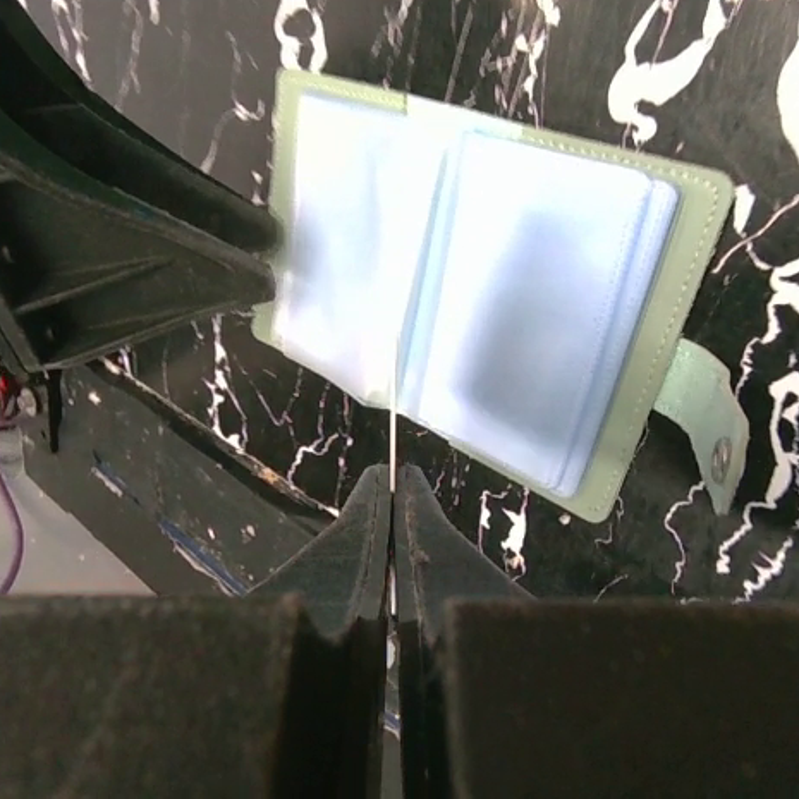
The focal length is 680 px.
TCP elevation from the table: 3 inches
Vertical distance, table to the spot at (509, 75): 0 inches
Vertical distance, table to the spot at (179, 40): 0 inches
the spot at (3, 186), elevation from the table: 4 inches
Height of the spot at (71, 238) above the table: 3 inches
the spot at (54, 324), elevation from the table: 3 inches
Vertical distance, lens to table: 7 inches
